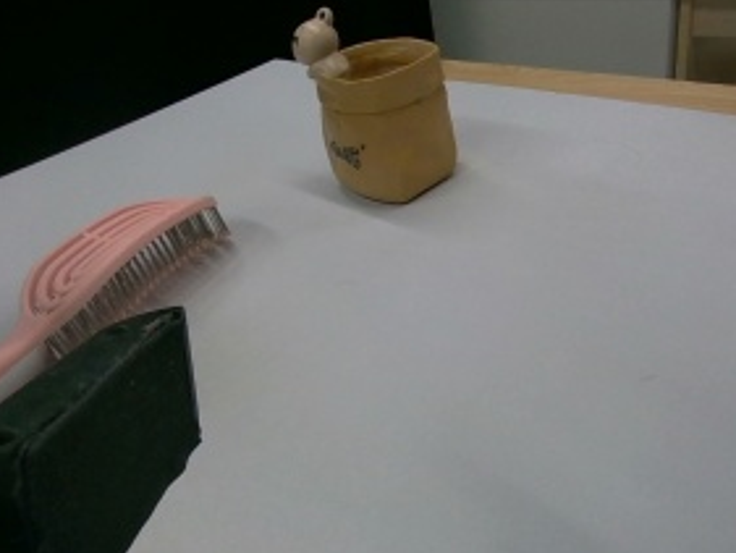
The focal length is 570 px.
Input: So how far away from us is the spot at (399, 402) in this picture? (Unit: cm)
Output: 21.8 centimetres
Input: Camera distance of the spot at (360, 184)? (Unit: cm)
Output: 34.4 centimetres
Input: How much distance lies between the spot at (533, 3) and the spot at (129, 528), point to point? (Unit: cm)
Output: 166.2 centimetres
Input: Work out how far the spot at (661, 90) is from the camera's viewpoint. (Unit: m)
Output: 0.429 metres
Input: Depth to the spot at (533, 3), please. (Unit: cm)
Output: 148.1 centimetres
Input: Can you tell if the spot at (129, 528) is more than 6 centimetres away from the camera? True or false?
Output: true
